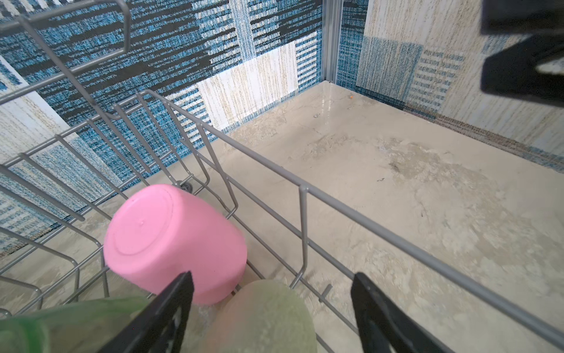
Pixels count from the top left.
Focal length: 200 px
From the wrist camera view, how far is the opaque pink tumbler at [169, 236] from the fingertips?
a. 0.069 m b. 0.147 m
a. 0.069 m
